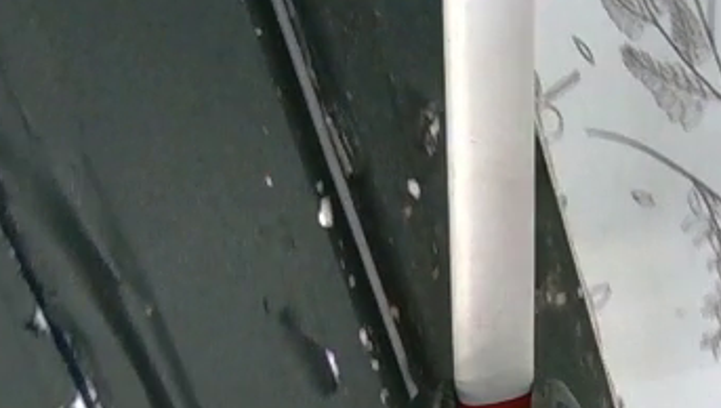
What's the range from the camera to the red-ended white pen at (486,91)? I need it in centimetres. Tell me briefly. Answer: The estimated depth of the red-ended white pen at (486,91) from the camera is 12.4 cm.
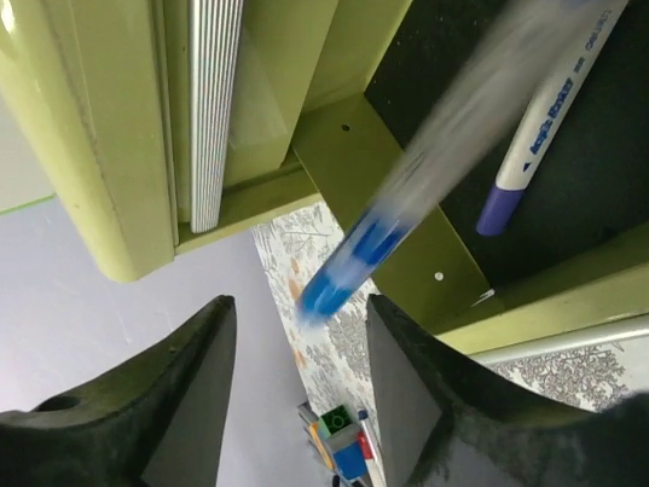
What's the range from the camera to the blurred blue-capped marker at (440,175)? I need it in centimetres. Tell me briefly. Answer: The estimated depth of the blurred blue-capped marker at (440,175) from the camera is 14.3 cm.
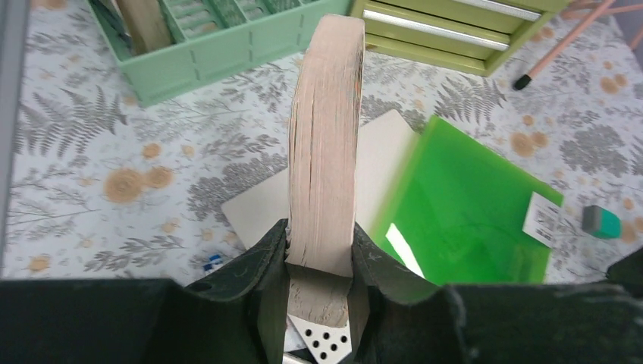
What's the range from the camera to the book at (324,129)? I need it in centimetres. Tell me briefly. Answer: The estimated depth of the book at (324,129) from the camera is 12.9 cm.
